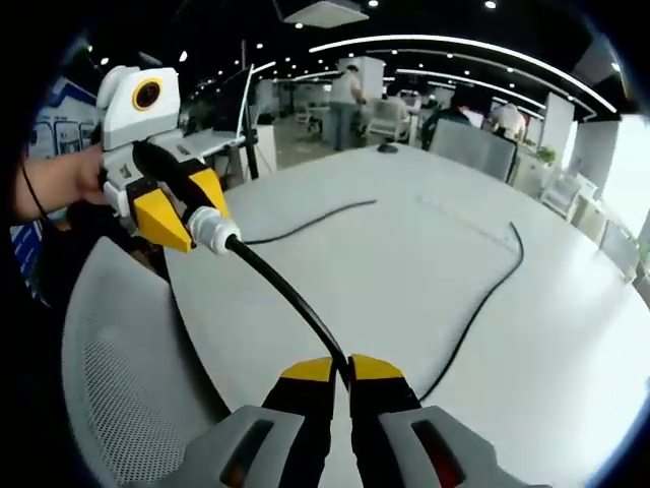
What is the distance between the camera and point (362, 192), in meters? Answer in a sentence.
From the viewpoint of this photo, point (362, 192) is 0.553 meters away.
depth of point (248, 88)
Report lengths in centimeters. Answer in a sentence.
Point (248, 88) lies at roughly 44.8 centimeters from the camera.
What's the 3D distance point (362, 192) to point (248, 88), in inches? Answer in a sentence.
Taking depth into account, point (362, 192) and point (248, 88) are 18.1 inches apart.
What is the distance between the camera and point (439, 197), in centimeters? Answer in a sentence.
Point (439, 197) lies at roughly 55.0 centimeters from the camera.
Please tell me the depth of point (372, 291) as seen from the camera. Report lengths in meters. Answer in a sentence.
Point (372, 291) is at a depth of 0.305 meters.
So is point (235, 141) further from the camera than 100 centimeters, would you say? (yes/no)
No
